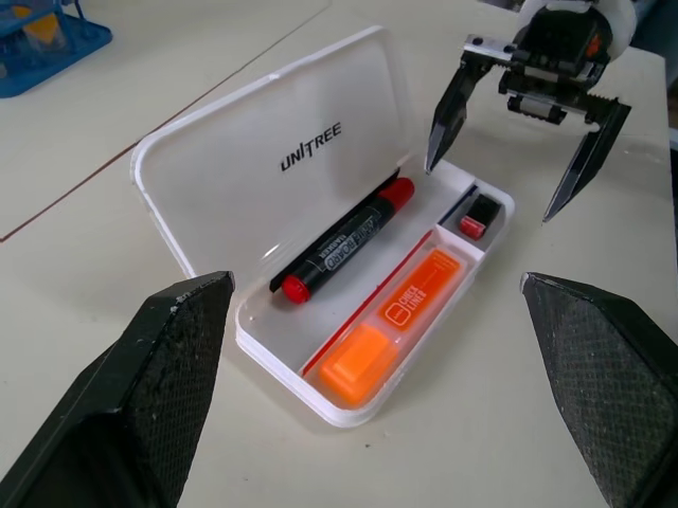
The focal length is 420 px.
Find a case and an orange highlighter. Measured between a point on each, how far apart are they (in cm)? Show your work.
Case: pixel (246, 180), depth ≈ 21.1 cm
Orange highlighter: pixel (356, 367), depth ≈ 20.4 cm
Gap across the image ≈ 10.8 cm
Depth gap = 21.1 - 20.4 = 0.7 cm
Straight-line distance = √(gap across the image² + depth gap²) = √(10.8² + 0.7²) = 10.8 cm
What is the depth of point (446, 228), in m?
0.285
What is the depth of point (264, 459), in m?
0.185
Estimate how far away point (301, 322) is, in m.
0.229
